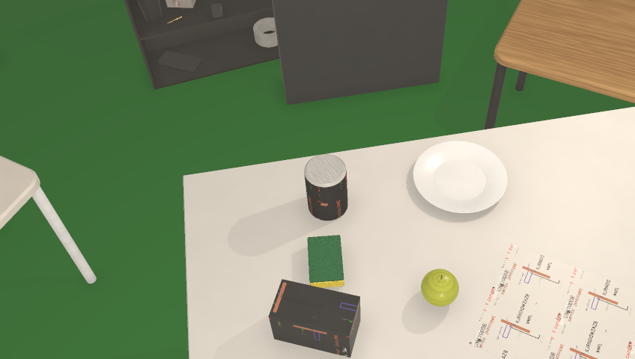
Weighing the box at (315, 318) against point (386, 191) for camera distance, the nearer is the box at (315, 318).
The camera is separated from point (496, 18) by 2558 mm.
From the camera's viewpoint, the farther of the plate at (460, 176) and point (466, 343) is the plate at (460, 176).
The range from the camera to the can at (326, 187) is 1165 mm.
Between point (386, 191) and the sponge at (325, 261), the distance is 204 mm.
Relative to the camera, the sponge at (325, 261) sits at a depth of 1165 mm.
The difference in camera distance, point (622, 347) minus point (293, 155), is -1128 mm.
